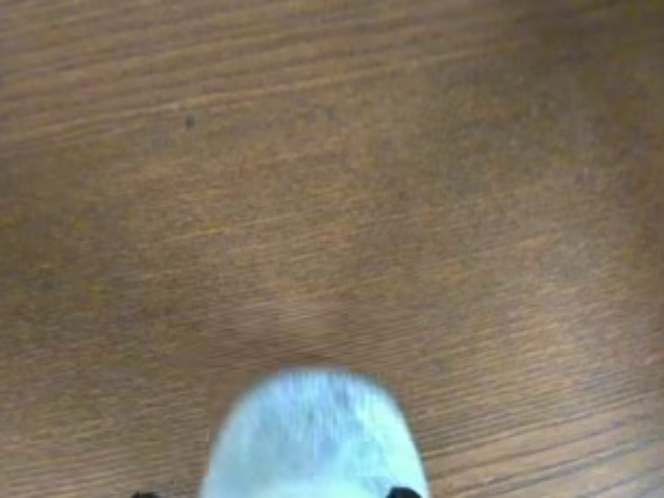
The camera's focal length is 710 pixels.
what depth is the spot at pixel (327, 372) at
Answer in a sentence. The spot at pixel (327, 372) has a depth from the camera of 251 millimetres.
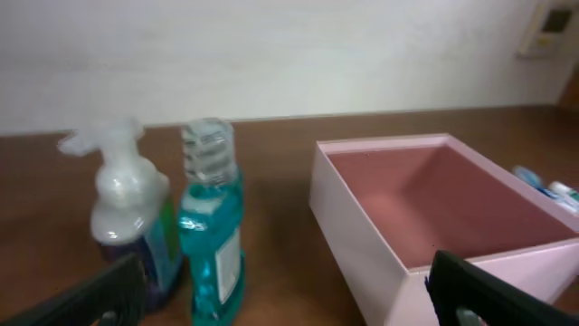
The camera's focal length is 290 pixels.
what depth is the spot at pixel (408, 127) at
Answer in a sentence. The spot at pixel (408, 127) has a depth from the camera of 657 millimetres.
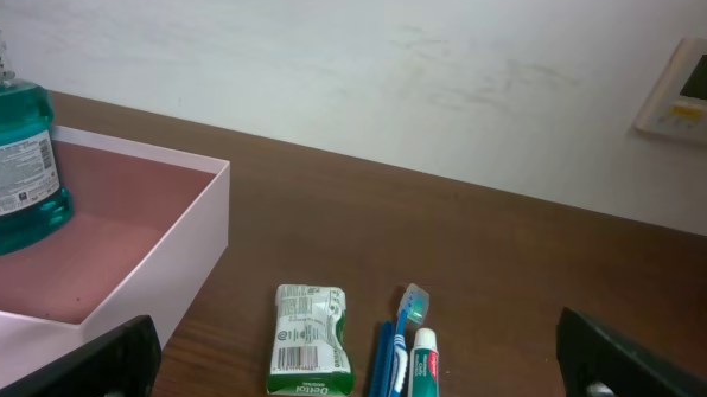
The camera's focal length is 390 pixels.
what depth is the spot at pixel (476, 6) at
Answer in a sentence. The spot at pixel (476, 6) has a depth from the camera of 513 millimetres.
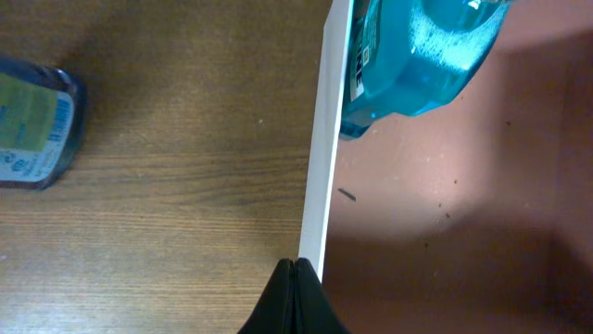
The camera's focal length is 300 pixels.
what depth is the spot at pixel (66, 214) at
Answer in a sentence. The spot at pixel (66, 214) has a depth from the camera of 206 millimetres.
